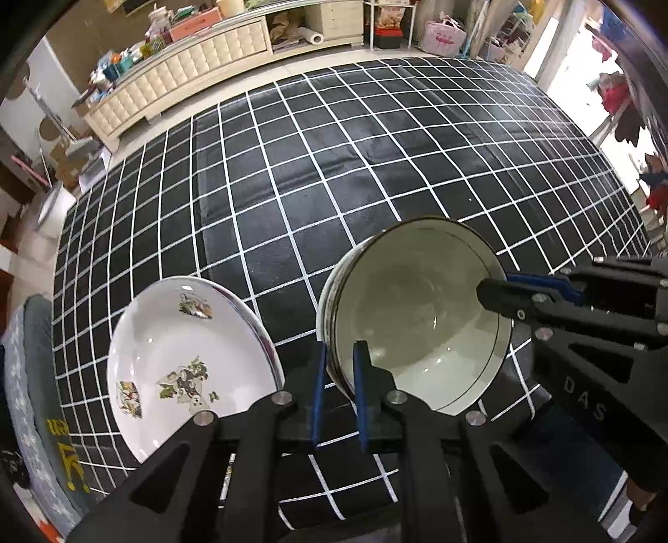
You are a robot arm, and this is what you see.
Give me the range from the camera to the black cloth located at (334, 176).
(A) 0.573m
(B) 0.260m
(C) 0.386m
B
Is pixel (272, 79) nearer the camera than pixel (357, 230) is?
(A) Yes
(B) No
B
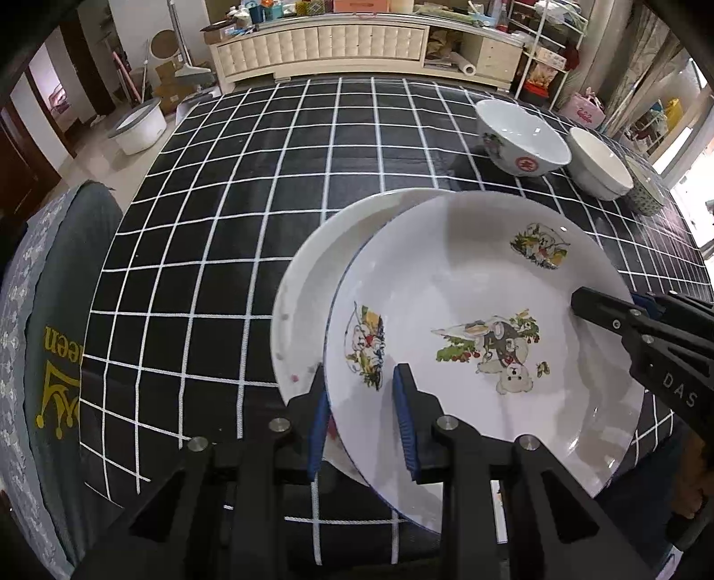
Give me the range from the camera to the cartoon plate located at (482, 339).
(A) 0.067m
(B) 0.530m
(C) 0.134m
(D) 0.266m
C
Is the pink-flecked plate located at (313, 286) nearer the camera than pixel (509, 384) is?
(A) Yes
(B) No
B
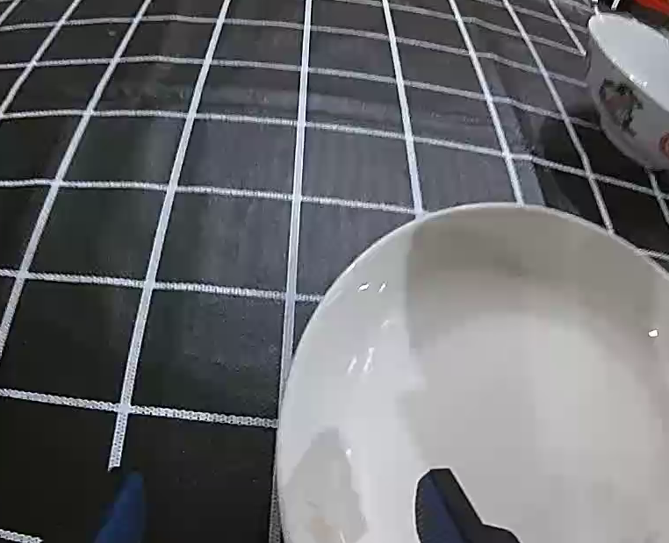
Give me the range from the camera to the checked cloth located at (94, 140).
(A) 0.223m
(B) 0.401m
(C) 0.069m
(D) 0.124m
A
